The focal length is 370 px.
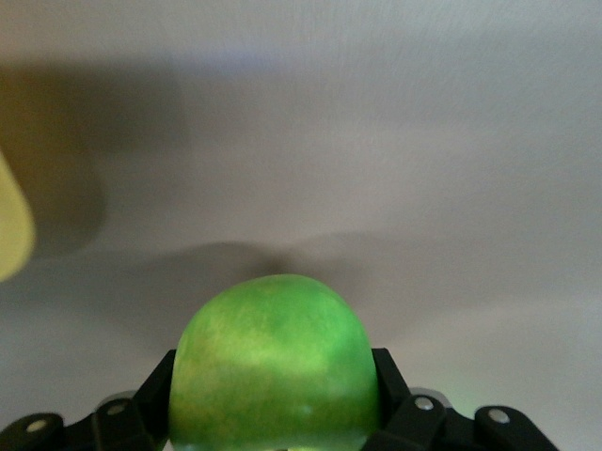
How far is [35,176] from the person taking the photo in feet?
0.52

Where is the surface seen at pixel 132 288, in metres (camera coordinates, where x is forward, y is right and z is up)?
(0.193, -0.091, -0.033)

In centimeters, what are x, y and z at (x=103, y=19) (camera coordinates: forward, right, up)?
(13.4, -7.4, 7.7)

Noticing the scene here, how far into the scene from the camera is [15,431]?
0.10 meters

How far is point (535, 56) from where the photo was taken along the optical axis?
152mm

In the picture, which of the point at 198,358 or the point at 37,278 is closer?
the point at 198,358

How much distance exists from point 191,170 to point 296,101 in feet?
0.18

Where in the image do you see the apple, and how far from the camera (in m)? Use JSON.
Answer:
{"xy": [275, 366], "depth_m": 0.109}

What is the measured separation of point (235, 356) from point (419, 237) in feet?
0.39

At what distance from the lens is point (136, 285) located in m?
0.19

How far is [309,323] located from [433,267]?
0.352 ft

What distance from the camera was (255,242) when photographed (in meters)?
0.18

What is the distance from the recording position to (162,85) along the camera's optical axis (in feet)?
0.48

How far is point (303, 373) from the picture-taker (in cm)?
11.0

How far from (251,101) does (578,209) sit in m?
0.18

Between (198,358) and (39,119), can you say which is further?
(39,119)

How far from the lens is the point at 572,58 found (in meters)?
0.15

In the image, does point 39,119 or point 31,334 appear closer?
point 39,119
